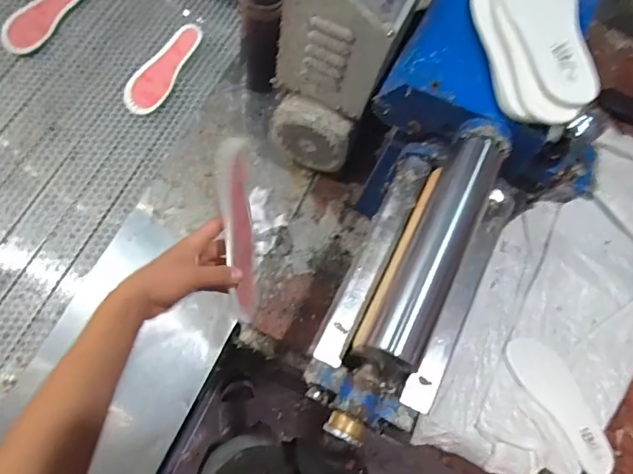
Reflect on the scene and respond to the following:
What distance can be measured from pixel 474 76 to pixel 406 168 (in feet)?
0.398

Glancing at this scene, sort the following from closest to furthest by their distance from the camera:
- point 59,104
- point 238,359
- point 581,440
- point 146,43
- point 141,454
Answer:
point 141,454 < point 581,440 < point 59,104 < point 146,43 < point 238,359

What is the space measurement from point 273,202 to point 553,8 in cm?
46.7

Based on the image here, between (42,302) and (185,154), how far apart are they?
34.7 centimetres

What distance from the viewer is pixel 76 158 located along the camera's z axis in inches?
31.75

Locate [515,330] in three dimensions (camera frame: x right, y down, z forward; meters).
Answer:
(0.317, 0.151, 0.772)

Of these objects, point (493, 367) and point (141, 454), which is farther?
point (493, 367)

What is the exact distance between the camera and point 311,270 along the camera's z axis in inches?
30.08

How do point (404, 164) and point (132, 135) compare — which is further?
point (132, 135)

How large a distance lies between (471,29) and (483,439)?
0.563m

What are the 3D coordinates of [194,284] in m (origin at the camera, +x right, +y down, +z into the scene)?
(-0.132, 0.052, 0.482)

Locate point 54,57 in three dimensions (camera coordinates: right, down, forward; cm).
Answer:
(-51.2, -35.1, 85.2)

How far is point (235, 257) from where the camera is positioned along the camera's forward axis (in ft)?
1.700

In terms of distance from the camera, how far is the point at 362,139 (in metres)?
0.798

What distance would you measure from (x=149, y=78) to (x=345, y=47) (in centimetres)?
45.8

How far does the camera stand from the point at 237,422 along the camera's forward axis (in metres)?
1.327

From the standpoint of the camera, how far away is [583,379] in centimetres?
75.8

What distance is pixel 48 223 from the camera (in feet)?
2.531

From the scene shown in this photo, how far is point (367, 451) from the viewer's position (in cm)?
133.8

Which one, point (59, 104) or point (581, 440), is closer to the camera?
point (581, 440)

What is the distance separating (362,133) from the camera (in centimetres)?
79.1

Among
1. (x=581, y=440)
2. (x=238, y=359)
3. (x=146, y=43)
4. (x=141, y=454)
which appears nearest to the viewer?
(x=141, y=454)

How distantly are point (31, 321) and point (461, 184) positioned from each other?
0.681 m
